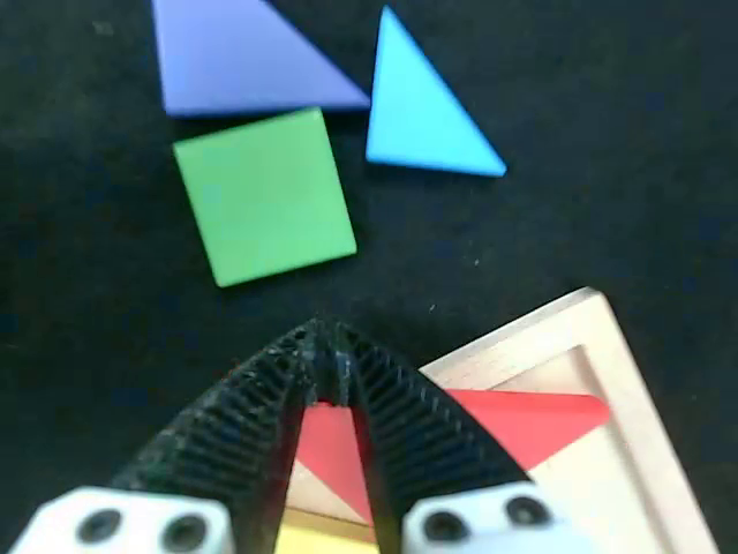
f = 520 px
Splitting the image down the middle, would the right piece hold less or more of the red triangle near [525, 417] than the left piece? more
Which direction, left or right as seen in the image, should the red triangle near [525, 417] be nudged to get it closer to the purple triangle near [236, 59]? left
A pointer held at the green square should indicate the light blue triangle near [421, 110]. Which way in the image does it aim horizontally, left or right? right
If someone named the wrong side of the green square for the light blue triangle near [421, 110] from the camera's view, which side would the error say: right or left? left
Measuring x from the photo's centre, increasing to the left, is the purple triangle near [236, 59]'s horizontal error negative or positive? positive
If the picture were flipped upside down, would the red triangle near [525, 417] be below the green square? no
